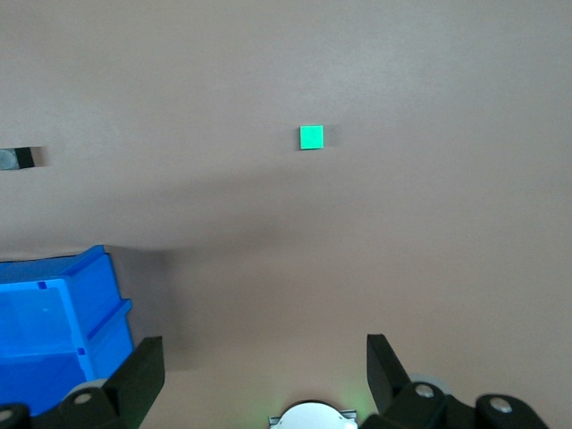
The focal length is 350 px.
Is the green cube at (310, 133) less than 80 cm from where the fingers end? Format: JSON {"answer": true}
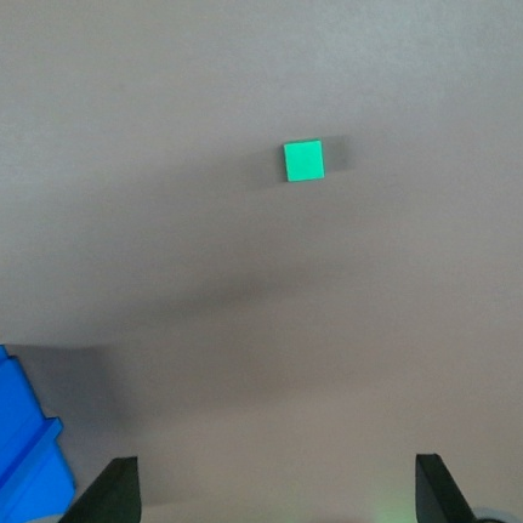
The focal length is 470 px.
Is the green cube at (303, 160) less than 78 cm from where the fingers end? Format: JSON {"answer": true}
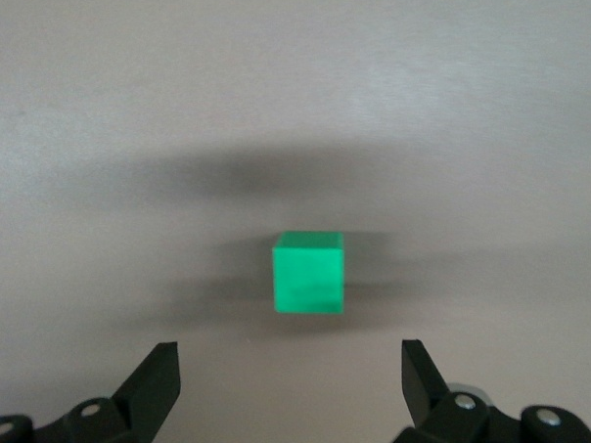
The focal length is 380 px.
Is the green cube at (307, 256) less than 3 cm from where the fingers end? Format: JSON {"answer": false}
